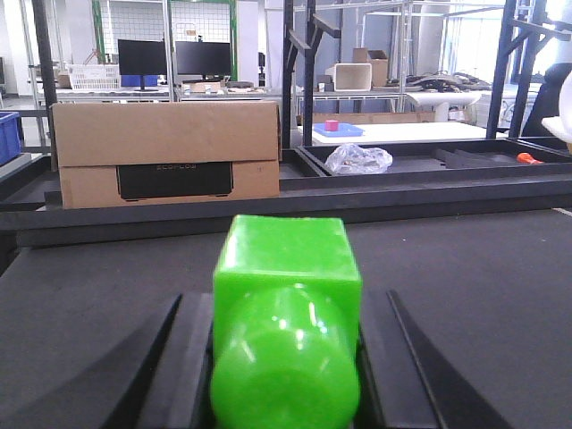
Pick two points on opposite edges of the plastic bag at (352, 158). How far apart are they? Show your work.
Actual size ≈ 25.0 cm
Edges: (327, 158), (391, 158)
Apparent size = 391 - 327 = 64 px
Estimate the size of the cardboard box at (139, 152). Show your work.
Actual size ≈ 44.0 cm
Edges: (58, 156), (278, 146)
Apparent size = √((278 - 58)² + (156 - 146)²) = 220 px
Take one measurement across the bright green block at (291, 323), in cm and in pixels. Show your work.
Actual size ≈ 2.9 cm
Edges: (213, 321), (357, 325)
Apparent size = √((357 - 213)² + (325 - 321)²) = 144 px
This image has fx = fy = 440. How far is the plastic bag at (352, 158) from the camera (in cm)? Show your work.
Depth = focal length × actual size / apparent size = 440 × 25.0 / 64 = 171.9 cm
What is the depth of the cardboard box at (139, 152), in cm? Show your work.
Depth = focal length × actual size / apparent size = 440 × 44.0 / 220 = 88.0 cm
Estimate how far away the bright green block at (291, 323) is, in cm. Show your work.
Depth = focal length × actual size / apparent size = 440 × 2.9 / 144 = 8.9 cm
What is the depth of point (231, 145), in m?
0.94
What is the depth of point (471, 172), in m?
1.29
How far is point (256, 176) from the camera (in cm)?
97.4
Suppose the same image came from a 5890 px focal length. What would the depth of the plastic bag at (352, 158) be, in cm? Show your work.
Depth = focal length × actual size / apparent size = 5890 × 25.0 / 64 = 2300.8 cm
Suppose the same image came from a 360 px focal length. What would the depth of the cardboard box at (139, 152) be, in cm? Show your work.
Depth = focal length × actual size / apparent size = 360 × 44.0 / 220 = 72.0 cm
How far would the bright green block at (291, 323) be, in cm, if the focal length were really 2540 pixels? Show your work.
Depth = focal length × actual size / apparent size = 2540 × 2.9 / 144 = 51.2 cm
